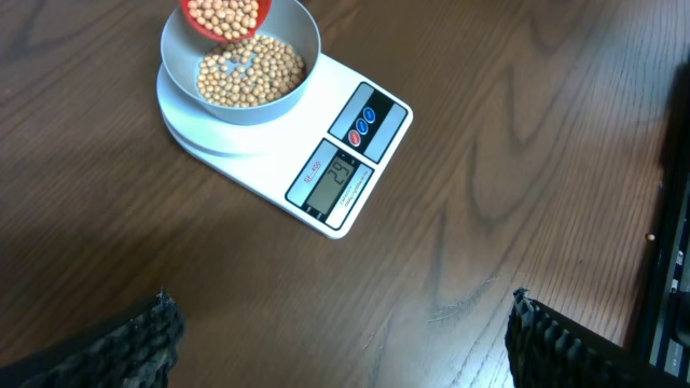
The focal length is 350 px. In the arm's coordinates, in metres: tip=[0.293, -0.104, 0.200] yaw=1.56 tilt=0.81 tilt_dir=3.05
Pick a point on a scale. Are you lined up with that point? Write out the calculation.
Scale: at (307, 157)
Spot straight below the gripper: (324, 321)
Offset right in the picture ≈ -0.019 m
Offset up in the picture ≈ 0.137 m
Picture right, in the arm's axes = (cos(yaw), sin(yaw)) = (cos(1.56), sin(1.56)) = (0.011, 1.000)
Picture up, in the arm's axes = (-sin(yaw), cos(yaw)) = (-1.000, 0.011)
Move = offset right * picture right + offset up * picture up = -0.019 * (0.011, 1.000) + 0.137 * (-1.000, 0.011) = (-0.137, -0.017) m
New position = tip + move = (0.293, -0.104) + (-0.137, -0.017) = (0.156, -0.121) m
Distance to move = sqrt((-0.137)^2 + (-0.017)^2) = 0.138 m
Lined up (within 0.02 m)? 0.138 >= 0.02, so no
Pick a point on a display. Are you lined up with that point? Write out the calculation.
Display: at (336, 177)
Spot straight below the gripper: (324, 321)
Offset right in the picture ≈ 0.008 m
Offset up in the picture ≈ 0.121 m
Picture right, in the arm's axes = (cos(yaw), sin(yaw)) = (cos(1.56), sin(1.56)) = (0.011, 1.000)
Picture up, in the arm's axes = (-sin(yaw), cos(yaw)) = (-1.000, 0.011)
Move = offset right * picture right + offset up * picture up = 0.008 * (0.011, 1.000) + 0.121 * (-1.000, 0.011) = (-0.121, 0.009) m
New position = tip + move = (0.293, -0.104) + (-0.121, 0.009) = (0.172, -0.095) m
Distance to move = sqrt((-0.121)^2 + 0.009^2) = 0.121 m
Lined up (within 0.02 m)? 0.121 >= 0.02, so no
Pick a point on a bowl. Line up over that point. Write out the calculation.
Bowl: at (288, 25)
Spot straight below the gripper: (324, 321)
Offset right in the picture ≈ -0.041 m
Offset up in the picture ≈ 0.246 m
Picture right, in the arm's axes = (cos(yaw), sin(yaw)) = (cos(1.56), sin(1.56)) = (0.011, 1.000)
Picture up, in the arm's axes = (-sin(yaw), cos(yaw)) = (-1.000, 0.011)
Move = offset right * picture right + offset up * picture up = -0.041 * (0.011, 1.000) + 0.246 * (-1.000, 0.011) = (-0.246, -0.038) m
New position = tip + move = (0.293, -0.104) + (-0.246, -0.038) = (0.047, -0.142) m
Distance to move = sqrt((-0.246)^2 + (-0.038)^2) = 0.249 m
Lined up to begin with (within 0.02 m)? 0.249 >= 0.02, so no
